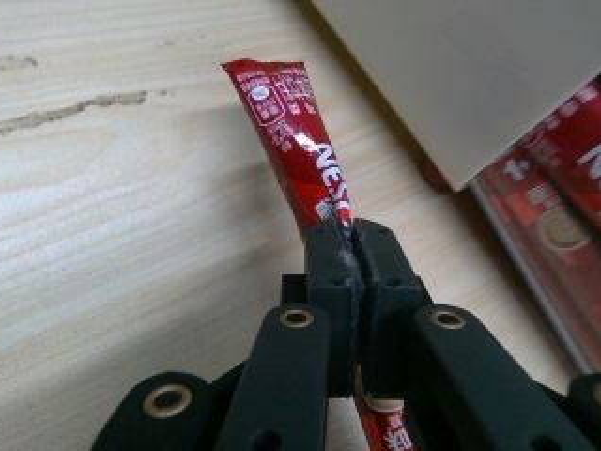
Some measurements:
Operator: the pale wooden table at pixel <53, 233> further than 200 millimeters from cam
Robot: no
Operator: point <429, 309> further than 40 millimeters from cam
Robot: yes
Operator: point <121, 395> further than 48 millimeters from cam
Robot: yes
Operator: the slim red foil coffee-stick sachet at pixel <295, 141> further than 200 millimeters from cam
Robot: no
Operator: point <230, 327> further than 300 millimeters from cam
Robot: no
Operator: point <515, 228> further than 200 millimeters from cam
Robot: no
